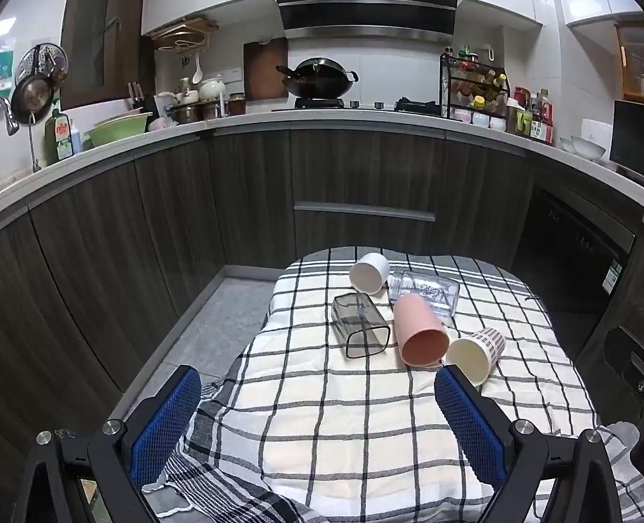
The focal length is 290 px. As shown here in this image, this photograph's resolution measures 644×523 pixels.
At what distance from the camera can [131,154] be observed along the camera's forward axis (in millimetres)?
698

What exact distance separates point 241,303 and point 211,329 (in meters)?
0.207

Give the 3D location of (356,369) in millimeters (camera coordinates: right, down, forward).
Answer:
(51, 154, 386)

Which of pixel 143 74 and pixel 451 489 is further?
pixel 143 74

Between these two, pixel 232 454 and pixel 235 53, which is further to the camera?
pixel 235 53

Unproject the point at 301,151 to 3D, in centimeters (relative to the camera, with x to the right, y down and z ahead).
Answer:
(-7.9, -44.2, 107.5)

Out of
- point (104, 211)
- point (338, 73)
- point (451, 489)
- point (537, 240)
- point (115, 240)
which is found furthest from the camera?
point (338, 73)

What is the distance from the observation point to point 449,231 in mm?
1116

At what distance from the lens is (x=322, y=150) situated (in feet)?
3.484

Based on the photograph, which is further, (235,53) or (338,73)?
(235,53)

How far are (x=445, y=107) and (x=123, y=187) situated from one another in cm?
143.9

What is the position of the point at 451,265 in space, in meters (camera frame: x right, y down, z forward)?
(0.316, 0.005, 0.643)

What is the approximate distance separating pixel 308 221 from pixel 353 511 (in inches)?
43.72

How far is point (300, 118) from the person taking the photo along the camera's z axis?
98.9 cm

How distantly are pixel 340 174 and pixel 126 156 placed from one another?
2.584 ft

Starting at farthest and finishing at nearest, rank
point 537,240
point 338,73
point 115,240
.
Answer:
point 338,73, point 537,240, point 115,240

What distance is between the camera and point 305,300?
531mm

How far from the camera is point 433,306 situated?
475 millimetres

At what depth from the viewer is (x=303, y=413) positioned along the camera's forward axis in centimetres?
31.9

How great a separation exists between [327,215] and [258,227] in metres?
0.326

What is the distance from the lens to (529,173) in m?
0.891

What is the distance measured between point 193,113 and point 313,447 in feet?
5.766

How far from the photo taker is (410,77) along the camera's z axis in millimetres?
1291
